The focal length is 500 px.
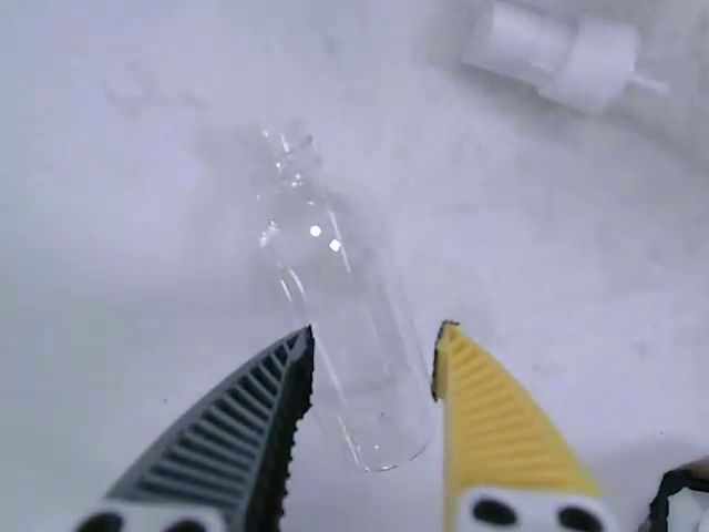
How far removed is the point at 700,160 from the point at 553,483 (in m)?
0.142

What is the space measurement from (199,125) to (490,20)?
9.4 cm

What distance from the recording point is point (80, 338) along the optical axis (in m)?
0.192

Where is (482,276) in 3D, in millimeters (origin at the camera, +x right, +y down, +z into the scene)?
(48, 2, 187)

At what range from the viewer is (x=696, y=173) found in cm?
17.2

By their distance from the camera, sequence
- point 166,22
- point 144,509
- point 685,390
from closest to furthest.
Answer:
point 144,509 < point 166,22 < point 685,390

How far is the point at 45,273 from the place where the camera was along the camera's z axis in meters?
0.180

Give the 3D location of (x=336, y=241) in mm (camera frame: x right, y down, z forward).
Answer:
(-7, -10, 178)

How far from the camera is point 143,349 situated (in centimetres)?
19.5

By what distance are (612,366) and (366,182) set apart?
128 mm

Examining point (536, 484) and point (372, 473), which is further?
point (372, 473)

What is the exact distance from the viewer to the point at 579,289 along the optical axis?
0.190 meters

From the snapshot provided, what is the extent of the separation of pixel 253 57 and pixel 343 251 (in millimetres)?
69

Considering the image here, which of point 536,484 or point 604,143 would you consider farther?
point 604,143

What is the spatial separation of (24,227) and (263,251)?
8.2cm

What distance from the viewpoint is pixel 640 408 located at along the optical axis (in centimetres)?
21.6

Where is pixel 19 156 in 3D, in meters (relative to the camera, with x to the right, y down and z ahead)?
(-0.109, -0.037, 0.163)

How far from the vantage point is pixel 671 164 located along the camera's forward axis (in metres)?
0.170

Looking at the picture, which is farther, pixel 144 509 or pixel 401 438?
pixel 401 438

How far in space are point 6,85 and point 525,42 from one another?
0.160m

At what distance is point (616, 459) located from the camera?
22.8 centimetres

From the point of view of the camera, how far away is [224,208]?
0.171 meters

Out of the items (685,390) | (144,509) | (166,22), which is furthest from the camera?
(685,390)
